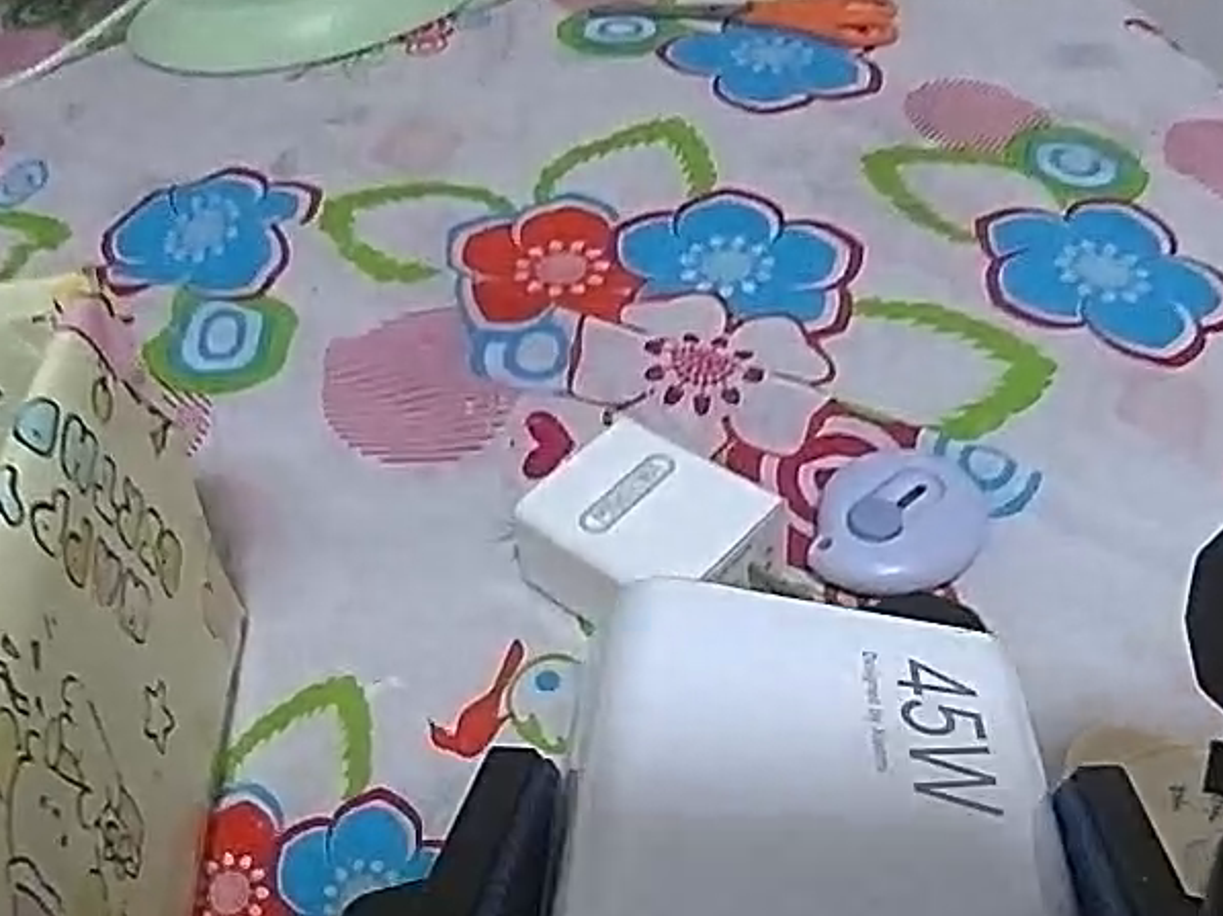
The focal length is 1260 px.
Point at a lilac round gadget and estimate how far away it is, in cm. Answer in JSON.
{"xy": [902, 517], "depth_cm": 28.4}
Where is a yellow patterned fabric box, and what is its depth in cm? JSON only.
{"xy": [70, 693], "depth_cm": 16.6}
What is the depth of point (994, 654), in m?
0.127
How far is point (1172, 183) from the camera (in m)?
0.415
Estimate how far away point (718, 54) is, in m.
0.469
